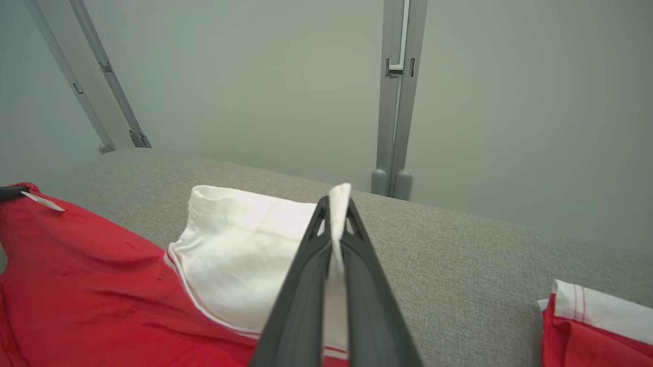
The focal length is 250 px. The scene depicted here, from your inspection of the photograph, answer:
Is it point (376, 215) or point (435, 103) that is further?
point (435, 103)

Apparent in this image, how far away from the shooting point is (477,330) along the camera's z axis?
0.634 feet

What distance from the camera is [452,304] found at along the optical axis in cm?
21.2

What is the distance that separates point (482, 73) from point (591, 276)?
34.9 cm

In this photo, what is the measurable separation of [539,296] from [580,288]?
62 millimetres

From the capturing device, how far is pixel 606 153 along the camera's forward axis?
1.336 feet

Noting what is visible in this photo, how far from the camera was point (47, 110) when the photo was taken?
0.716 m

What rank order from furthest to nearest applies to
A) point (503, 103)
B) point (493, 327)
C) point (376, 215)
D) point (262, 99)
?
1. point (262, 99)
2. point (503, 103)
3. point (376, 215)
4. point (493, 327)

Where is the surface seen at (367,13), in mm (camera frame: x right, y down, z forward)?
(76, -316, 470)

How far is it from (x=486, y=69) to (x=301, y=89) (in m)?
0.383

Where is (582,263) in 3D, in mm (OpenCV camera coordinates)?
(254, 83, 240)

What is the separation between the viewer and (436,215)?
305 mm

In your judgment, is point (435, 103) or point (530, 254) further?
point (435, 103)

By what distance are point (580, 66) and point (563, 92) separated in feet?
0.137

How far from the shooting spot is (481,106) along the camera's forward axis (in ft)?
1.519

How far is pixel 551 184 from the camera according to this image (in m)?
0.482

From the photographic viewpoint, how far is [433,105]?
0.502 metres

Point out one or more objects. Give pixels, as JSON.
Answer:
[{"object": "white sleeve cloth", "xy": [240, 250]}]
